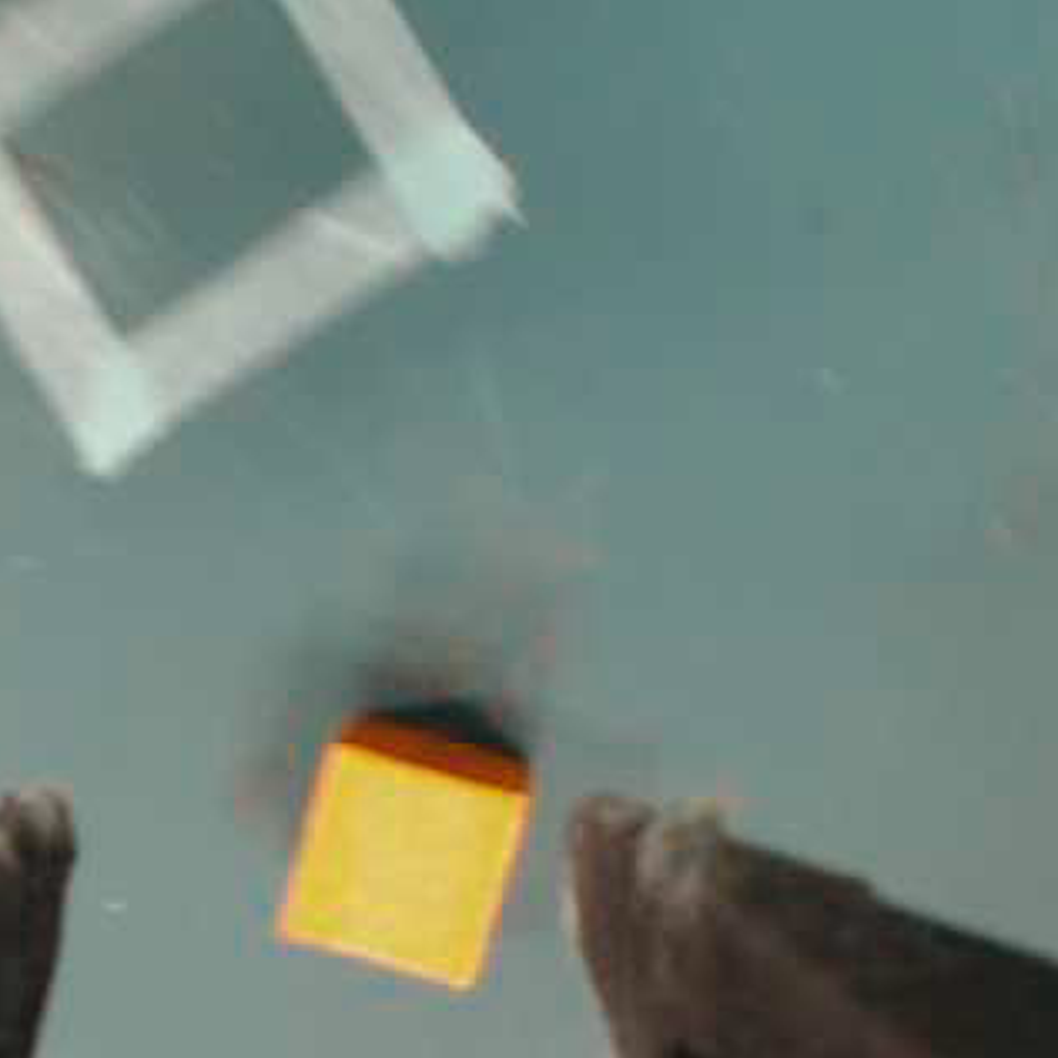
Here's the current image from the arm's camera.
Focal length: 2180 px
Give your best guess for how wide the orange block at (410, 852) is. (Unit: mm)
approximately 27 millimetres
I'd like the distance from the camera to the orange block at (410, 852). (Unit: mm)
approximately 279 millimetres
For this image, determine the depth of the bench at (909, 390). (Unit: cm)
approximately 28.0 centimetres
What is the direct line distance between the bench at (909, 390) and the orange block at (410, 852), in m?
approximately 0.088 metres
